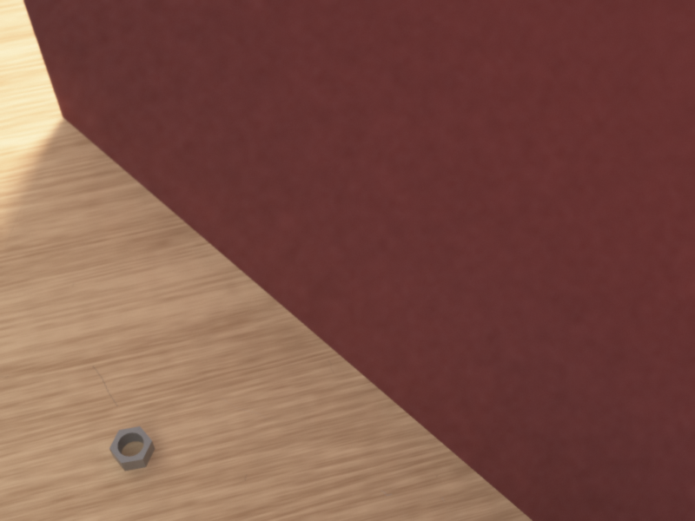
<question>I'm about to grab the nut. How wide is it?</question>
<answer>Best guess: 0.010 meters.</answer>
